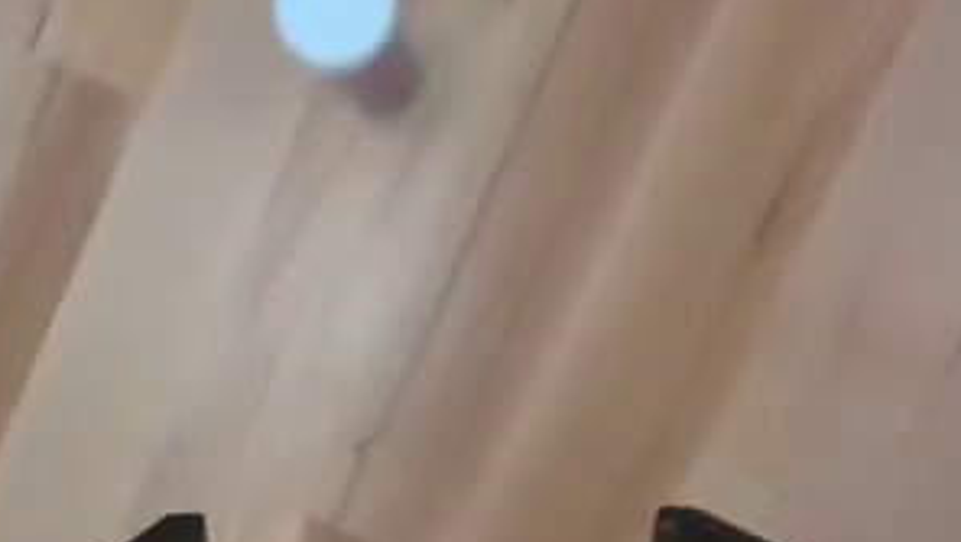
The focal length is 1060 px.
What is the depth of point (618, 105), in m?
0.270
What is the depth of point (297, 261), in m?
0.288
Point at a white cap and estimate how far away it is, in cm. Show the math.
Position in the image: (339, 4)
Edges: (274, 8), (397, 8)
Apparent size = 397 - 274 = 123 px
Actual size: about 2.6 cm
Distance = focal length * actual size / apparent size = 1060 * 2.6 / 123 = 22.4 cm
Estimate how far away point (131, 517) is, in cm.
30.0
